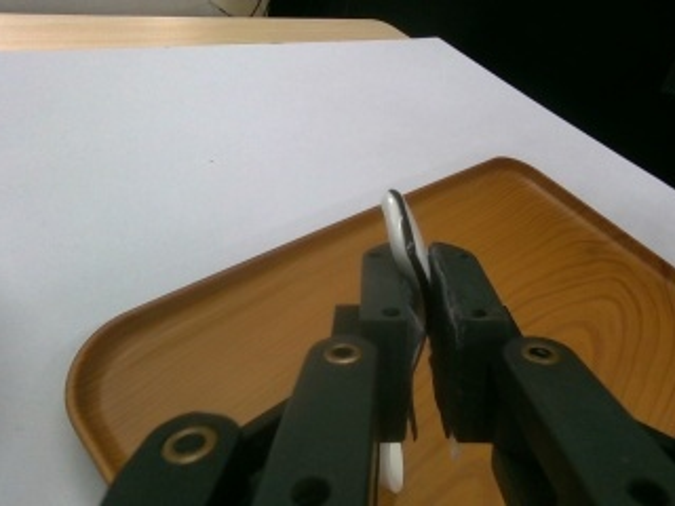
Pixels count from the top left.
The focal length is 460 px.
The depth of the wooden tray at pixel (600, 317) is 28.6 centimeters.
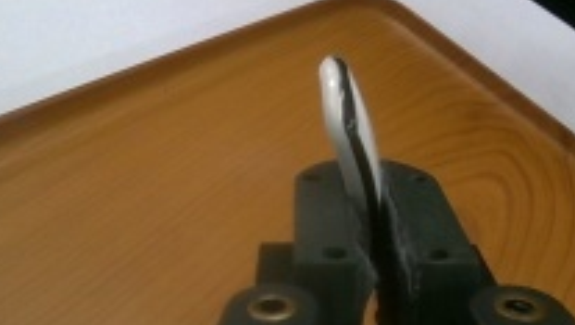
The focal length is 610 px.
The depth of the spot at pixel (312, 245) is 8.2 centimeters.
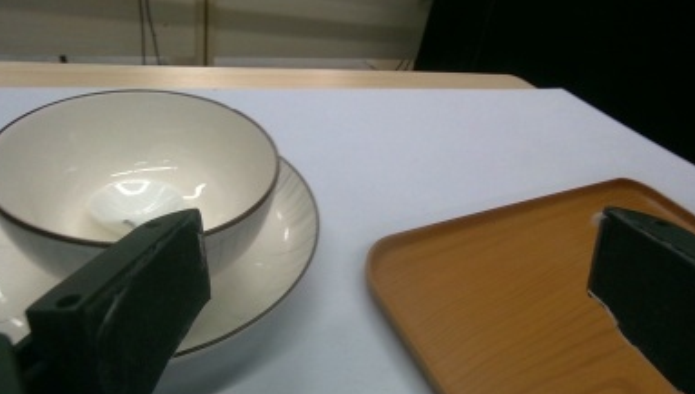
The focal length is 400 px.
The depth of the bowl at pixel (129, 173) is 21.4 centimeters.
